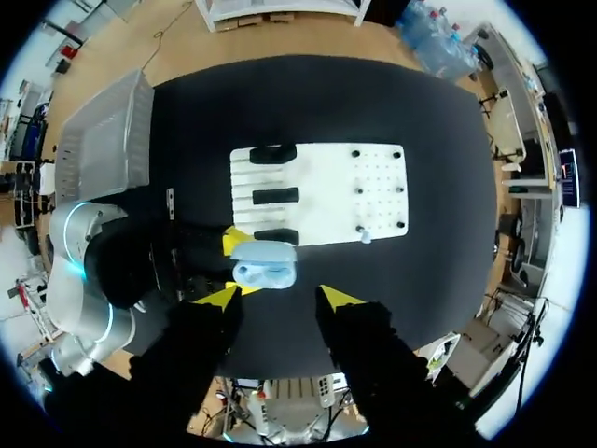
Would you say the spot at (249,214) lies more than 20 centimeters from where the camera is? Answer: yes
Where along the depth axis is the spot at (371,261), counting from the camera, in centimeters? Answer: The camera is separated from the spot at (371,261) by 31.7 centimeters.
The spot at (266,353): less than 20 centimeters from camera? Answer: no
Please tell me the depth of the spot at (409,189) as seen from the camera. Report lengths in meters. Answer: Seen from the camera, the spot at (409,189) lies at a depth of 0.305 meters.
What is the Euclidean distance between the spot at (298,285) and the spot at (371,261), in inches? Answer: The direct distance between the spot at (298,285) and the spot at (371,261) works out to 5.2 inches.
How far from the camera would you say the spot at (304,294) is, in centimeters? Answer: From where the picture was taken, the spot at (304,294) is about 32.1 centimeters away.
